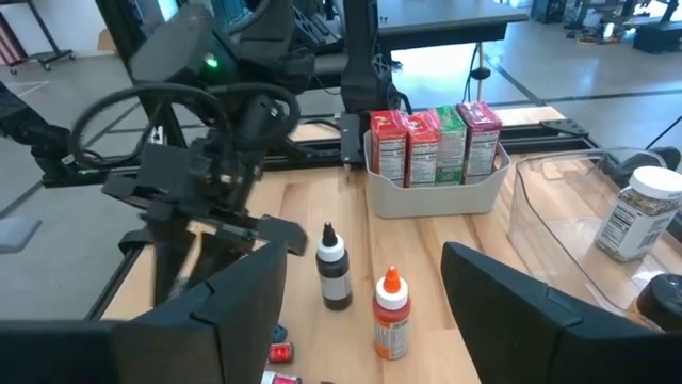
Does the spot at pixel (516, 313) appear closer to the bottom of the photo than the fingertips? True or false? True.
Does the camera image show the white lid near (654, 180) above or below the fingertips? The white lid near (654, 180) appears above the fingertips in the camera image.
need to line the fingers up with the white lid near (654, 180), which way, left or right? Right, that's it.
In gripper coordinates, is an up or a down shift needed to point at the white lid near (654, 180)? Move the gripper down.
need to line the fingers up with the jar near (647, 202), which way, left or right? Right, that's it.
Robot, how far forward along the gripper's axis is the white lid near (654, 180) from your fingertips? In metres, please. Around 0.243 metres to go.
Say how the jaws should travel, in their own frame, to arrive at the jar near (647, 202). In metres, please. You'd move 0.310 metres right, 0.077 metres down and 0.235 metres forward.
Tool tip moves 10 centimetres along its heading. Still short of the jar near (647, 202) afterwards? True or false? True
